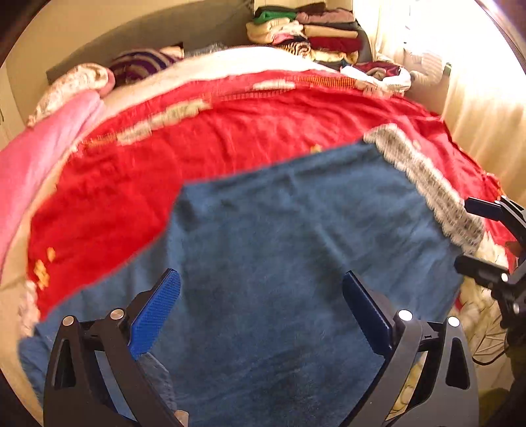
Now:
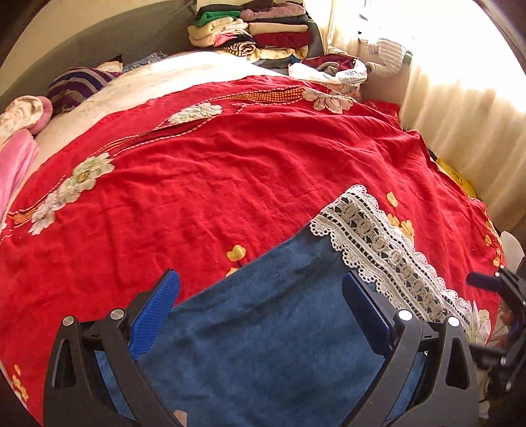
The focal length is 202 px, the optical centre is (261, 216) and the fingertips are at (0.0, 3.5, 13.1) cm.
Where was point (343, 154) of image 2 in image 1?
[384, 118]
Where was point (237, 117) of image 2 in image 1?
[309, 90]
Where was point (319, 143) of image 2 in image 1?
[367, 110]
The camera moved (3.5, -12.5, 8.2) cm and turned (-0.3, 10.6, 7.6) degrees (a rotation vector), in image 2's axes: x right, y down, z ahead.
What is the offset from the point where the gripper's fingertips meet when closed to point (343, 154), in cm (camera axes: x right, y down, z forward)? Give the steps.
Match in image 1: (384, 118)
Lens distortion: too large to triangulate
Depth ≈ 23.4 cm
Right of the camera ≈ 10.5 cm
Down from the camera ≈ -7.9 cm
Offset = (right, down, depth) − fingertips = (10.5, -7.9, 23.4) − (0.0, 3.5, 13.1) = (10.5, -11.4, 10.3) cm
Would the fingertips close on that exact spot? no
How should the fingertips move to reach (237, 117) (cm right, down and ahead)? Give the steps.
Match in image 1: (309, 90)
Lens distortion: too large to triangulate
Depth ≈ 28.8 cm
Right of the camera ≈ -3.7 cm
Down from the camera ≈ -15.5 cm
Offset = (right, down, depth) − fingertips = (-3.7, -15.5, 28.8) − (0.0, 3.5, 13.1) = (-3.7, -19.0, 15.7) cm
Would the fingertips close on that exact spot? no
